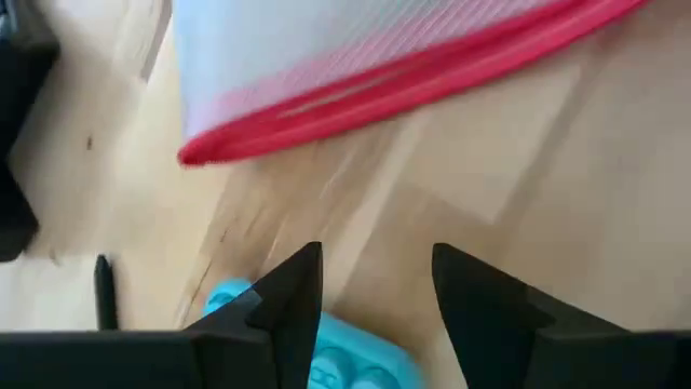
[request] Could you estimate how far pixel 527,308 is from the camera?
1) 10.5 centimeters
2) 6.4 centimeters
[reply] 2)
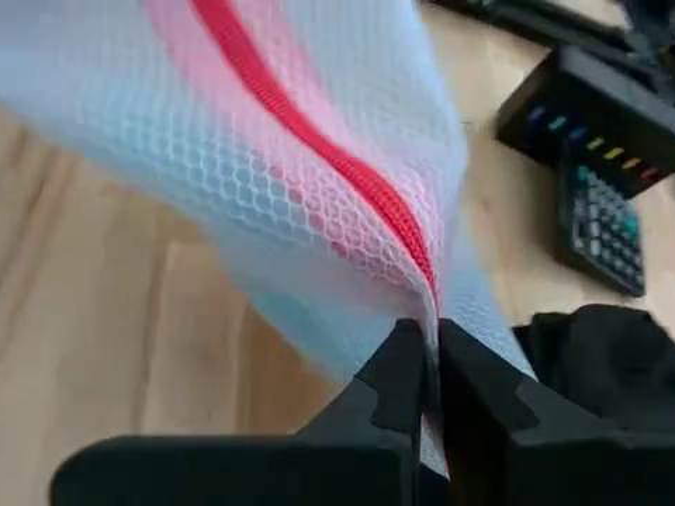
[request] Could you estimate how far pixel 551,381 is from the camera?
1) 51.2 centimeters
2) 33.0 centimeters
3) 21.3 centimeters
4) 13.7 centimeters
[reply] 3)
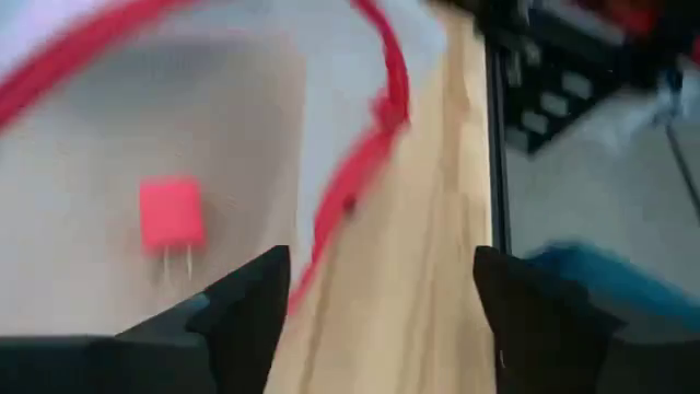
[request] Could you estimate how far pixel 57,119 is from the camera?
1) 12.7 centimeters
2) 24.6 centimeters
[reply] 2)
